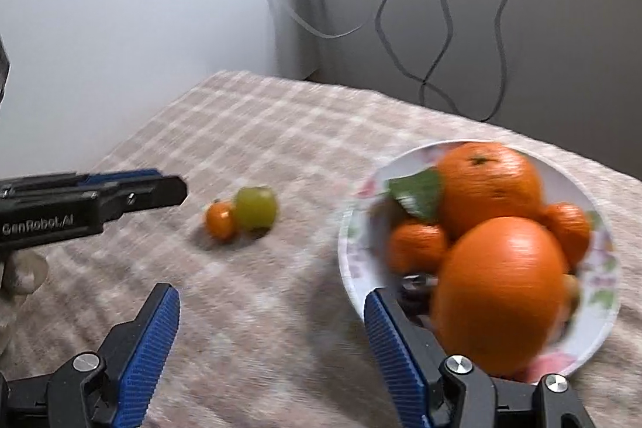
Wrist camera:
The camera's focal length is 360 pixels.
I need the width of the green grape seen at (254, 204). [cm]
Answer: ~3.1 cm
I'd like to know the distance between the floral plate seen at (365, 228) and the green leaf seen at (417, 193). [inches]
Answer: ~1.5 in
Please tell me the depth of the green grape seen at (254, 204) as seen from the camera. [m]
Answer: ~0.255 m
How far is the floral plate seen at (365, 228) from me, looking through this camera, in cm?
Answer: ~20.9 cm
